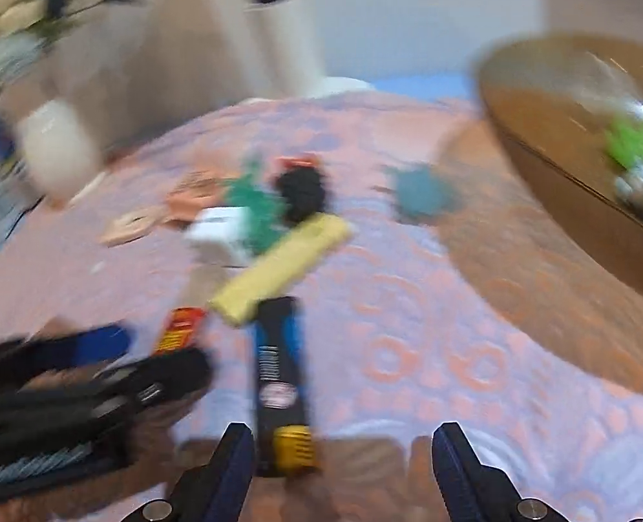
Operator: Is the surface at <355, 446> nearer the camera than the surface at <323, 75> is? Answer yes or no.
Robot: Yes
Operator: i need the depth for the surface at <169, 290>
Use centimetres.
Robot: About 22.4cm
Operator: Need the farther of the surface at <388, 369> and the surface at <114, 340> from the camera.
Robot: The surface at <114, 340>
Operator: Which is closest to the camera between the surface at <590, 176> and the surface at <54, 276>?
Robot: The surface at <590, 176>
Operator: how far the surface at <590, 176> from the surface at <323, 75>
Use centimetres.
Robot: About 25.3cm
